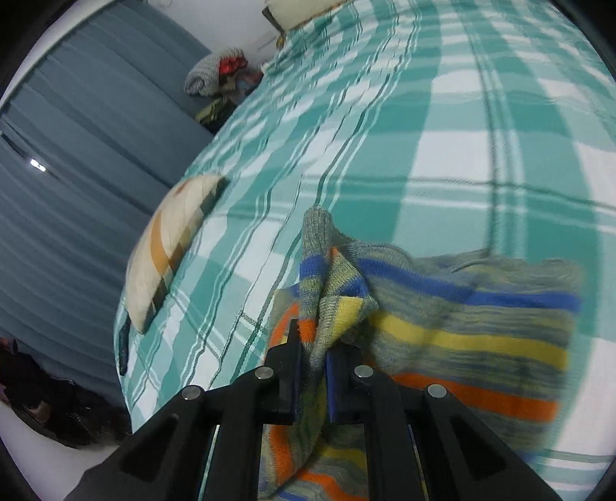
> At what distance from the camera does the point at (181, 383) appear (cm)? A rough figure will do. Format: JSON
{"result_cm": 26}
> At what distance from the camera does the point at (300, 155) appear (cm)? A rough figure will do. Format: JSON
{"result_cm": 32}
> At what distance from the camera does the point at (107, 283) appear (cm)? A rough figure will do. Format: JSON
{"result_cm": 129}
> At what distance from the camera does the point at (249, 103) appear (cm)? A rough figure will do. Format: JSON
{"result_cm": 91}
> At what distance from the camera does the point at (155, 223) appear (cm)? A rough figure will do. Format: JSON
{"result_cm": 45}
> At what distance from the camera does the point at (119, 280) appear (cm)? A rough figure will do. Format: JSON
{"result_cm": 136}
